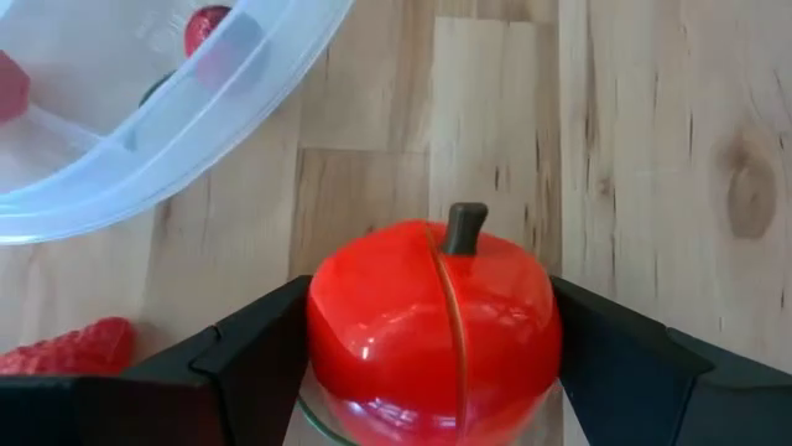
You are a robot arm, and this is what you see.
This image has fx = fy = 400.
Measured in the wrist cam image, the strawberry at x=92, y=351's vertical distance from the end effector's aim line is 0.5 in down.
The red toy apple at x=436, y=322 lies roughly 1.2 in from the fingertips.
In the left-right direction, the strawberry at x=92, y=351 is displaced from the claw by 3.6 in to the left.
